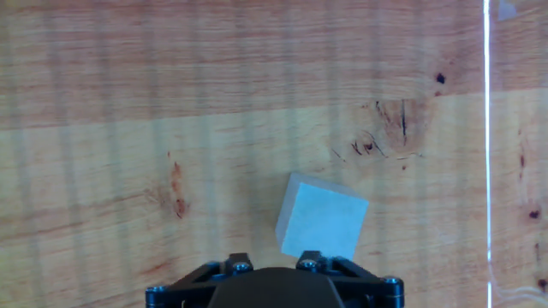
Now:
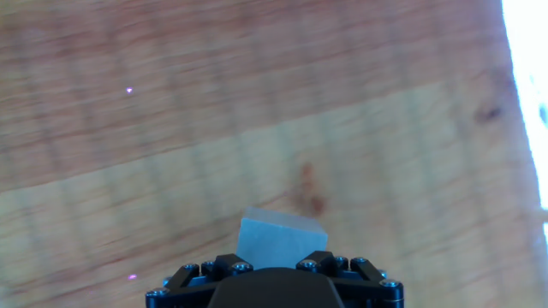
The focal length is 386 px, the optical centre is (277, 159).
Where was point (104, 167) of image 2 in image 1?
out of view
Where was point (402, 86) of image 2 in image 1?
[285, 104]
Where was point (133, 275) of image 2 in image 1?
out of view
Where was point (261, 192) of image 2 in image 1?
[129, 184]
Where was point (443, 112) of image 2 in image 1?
[322, 136]
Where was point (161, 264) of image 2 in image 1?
[15, 239]
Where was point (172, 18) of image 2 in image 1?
out of view
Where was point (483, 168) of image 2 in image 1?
hidden
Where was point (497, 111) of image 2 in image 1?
[374, 144]
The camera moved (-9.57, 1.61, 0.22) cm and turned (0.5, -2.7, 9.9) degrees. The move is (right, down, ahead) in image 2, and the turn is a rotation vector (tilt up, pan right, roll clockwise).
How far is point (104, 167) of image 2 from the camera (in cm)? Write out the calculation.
Match in image 1: out of view, so can't triangulate
Estimated depth ≈ 34.2 cm
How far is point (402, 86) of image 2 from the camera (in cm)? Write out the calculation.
Match in image 1: (285, 104)
Lens distortion: small
Without the rotation = (285, 104) rotated by (-0.5, 2.7, -9.9) degrees = (294, 105)
Parallax in x = 294 - 402 = -108 px
Pixels from centre = 294 - 277 = 17 px
Depth = (focal length · move right - pixels from centre · move ahead) / parallax = (386 · (-9.57) - 17 · 0.22) / (-108) = (-3694.02 - 3.74) / (-108) = -3697.76 / (-108) = 34.2 cm
